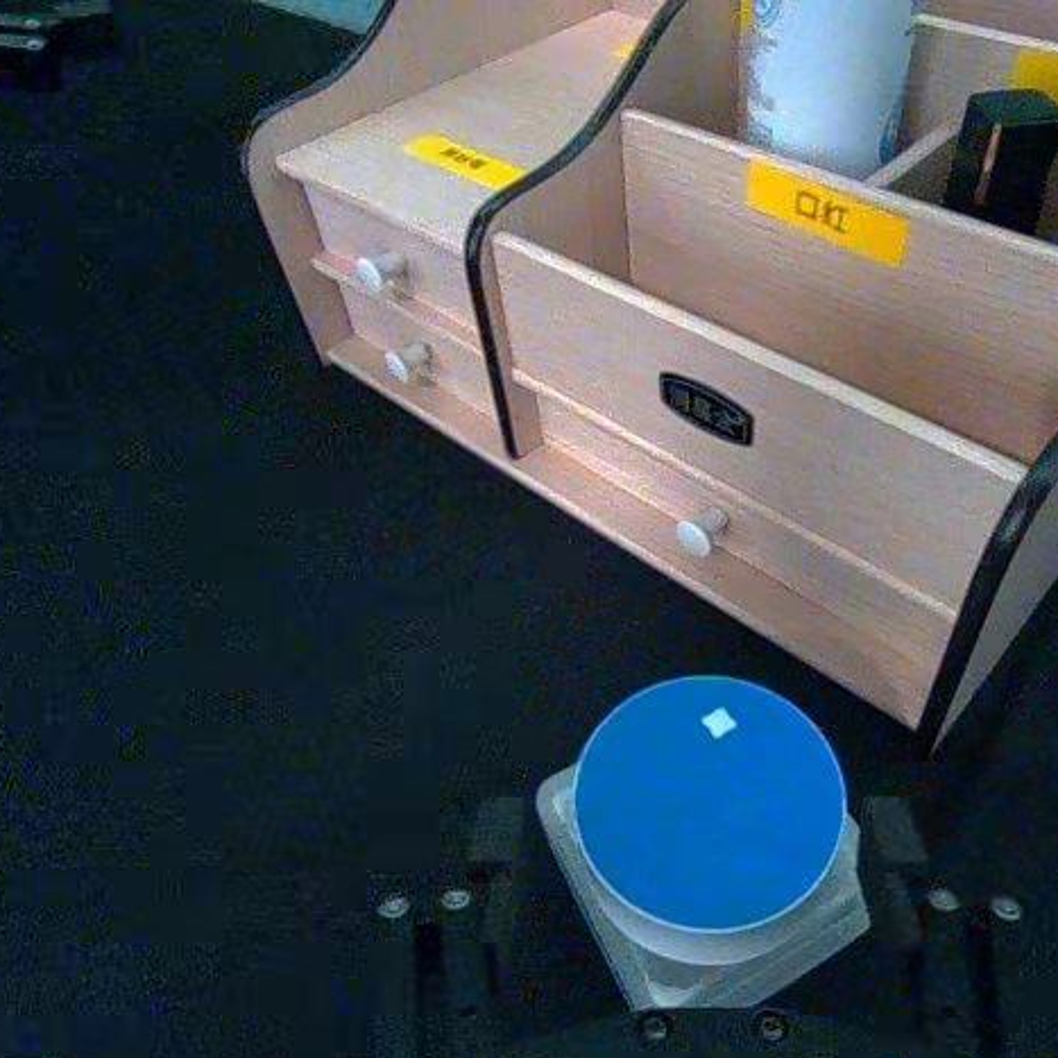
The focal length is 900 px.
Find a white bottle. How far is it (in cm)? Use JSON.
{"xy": [825, 62], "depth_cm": 23.1}
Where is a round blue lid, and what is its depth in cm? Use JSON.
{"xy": [710, 782], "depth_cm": 17.6}
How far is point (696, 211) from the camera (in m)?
0.270
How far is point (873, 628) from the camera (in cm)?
25.0
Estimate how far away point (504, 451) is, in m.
0.313
